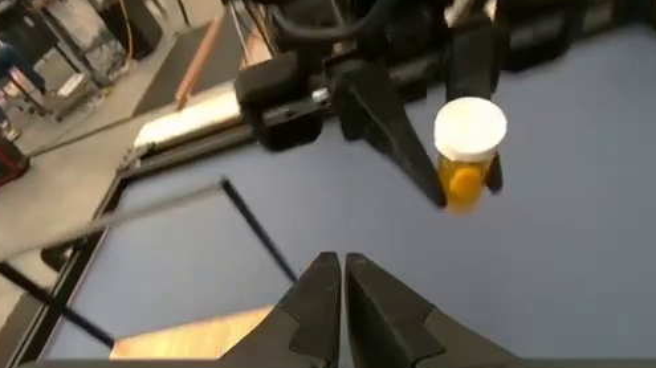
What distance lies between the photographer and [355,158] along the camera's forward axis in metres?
0.512

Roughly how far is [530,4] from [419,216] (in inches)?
9.05

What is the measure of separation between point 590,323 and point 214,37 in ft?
12.118

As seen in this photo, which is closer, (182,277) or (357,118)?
(357,118)

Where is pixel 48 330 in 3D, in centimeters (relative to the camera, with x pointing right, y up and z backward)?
(-34.3, -17.9, -49.8)

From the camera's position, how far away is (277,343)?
0.061 metres

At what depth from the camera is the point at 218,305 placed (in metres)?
0.429

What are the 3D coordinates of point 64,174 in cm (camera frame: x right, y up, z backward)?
(-187.1, 7.1, -292.5)

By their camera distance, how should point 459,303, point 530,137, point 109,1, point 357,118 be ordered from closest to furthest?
point 357,118
point 459,303
point 530,137
point 109,1

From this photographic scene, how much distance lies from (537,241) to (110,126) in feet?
11.126

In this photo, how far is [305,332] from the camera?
0.064 meters

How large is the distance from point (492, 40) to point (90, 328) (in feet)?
1.253

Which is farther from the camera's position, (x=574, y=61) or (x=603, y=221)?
(x=574, y=61)

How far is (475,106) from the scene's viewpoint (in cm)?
17.1

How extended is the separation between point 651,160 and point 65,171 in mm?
3335

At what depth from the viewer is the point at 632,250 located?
32.0 cm

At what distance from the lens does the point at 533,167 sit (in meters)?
0.407

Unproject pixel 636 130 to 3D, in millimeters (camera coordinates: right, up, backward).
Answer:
(274, 47, -396)

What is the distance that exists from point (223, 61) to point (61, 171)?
1.404m

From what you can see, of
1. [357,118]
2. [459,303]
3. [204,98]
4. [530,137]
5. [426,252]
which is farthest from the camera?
[204,98]

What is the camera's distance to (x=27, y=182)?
121.72 inches

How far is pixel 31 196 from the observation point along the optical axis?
2.885m
